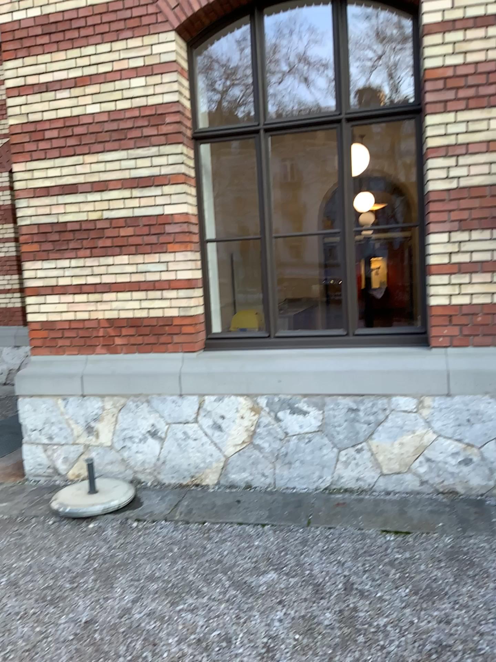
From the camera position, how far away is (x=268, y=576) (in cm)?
291

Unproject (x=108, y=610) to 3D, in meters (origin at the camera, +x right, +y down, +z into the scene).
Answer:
(-0.68, 1.42, 2.70)

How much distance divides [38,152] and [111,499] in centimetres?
271

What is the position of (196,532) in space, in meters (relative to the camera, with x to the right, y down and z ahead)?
(-0.32, 1.32, 3.45)

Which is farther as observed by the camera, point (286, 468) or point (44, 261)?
point (44, 261)

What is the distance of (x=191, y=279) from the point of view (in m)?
4.23

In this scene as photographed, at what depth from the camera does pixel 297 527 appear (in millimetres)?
3455

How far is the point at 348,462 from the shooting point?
3.89 m

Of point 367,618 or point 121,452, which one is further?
point 121,452

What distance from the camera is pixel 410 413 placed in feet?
12.3

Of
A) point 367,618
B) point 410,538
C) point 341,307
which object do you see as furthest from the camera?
point 341,307

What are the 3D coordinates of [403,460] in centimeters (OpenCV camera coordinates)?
(109, 95, 381)

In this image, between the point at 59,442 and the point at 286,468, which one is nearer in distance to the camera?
the point at 286,468

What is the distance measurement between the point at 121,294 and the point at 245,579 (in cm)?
232

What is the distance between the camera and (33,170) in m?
4.33

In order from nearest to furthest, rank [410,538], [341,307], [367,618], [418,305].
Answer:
[367,618], [410,538], [418,305], [341,307]

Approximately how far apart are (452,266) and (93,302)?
8.85ft

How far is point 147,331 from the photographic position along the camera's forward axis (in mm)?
4281

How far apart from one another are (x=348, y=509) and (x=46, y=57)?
402cm

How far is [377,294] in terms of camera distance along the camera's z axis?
409 cm

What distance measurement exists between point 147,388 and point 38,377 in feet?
3.08

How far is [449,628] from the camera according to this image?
2402mm

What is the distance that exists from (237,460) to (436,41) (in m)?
3.19
